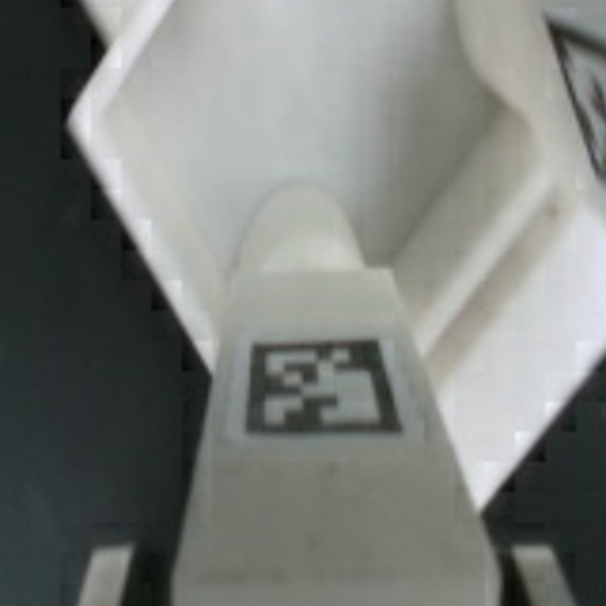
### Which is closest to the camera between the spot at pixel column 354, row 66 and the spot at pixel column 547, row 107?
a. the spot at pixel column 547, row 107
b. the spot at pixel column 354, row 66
a

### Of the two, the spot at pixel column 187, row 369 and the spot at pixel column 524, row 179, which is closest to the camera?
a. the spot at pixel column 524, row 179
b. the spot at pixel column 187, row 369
a

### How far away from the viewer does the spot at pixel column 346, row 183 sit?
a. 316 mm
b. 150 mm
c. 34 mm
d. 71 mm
b

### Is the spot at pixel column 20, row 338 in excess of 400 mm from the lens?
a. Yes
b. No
b

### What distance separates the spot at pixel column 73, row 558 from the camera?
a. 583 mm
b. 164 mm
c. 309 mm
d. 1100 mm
b

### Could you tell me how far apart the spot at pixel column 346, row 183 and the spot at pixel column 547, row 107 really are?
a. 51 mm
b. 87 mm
a

